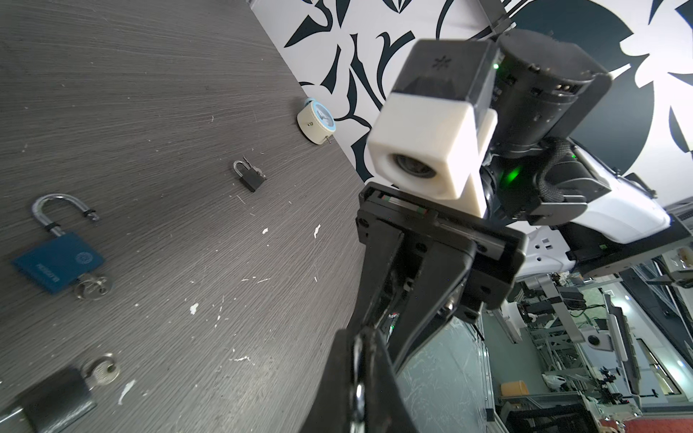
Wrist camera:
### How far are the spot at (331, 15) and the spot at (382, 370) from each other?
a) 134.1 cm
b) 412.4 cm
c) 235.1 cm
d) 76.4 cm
d)

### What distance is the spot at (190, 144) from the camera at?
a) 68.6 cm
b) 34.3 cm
b)

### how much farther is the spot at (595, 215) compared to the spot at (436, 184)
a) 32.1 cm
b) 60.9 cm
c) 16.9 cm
c)

